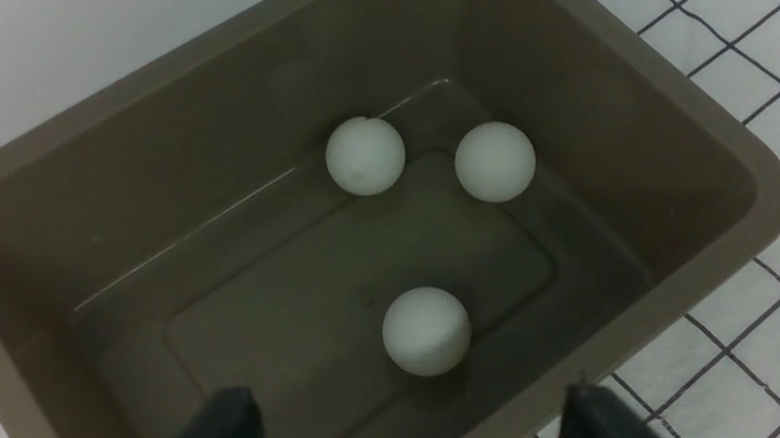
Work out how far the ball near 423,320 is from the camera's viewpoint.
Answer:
About 43.2 cm.
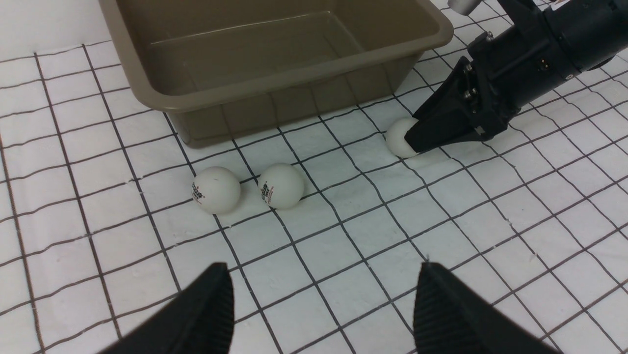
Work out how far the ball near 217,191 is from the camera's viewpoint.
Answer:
About 36.0 cm.
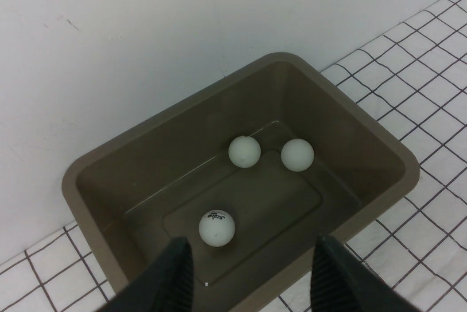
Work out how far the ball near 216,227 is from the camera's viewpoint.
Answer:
About 42.8 cm.
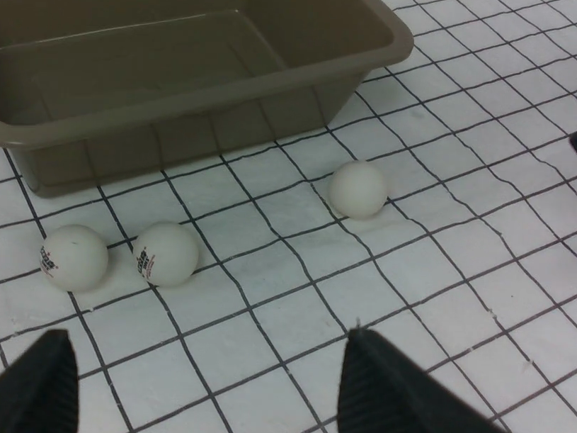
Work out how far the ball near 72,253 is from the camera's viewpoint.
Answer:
About 36.6 cm.
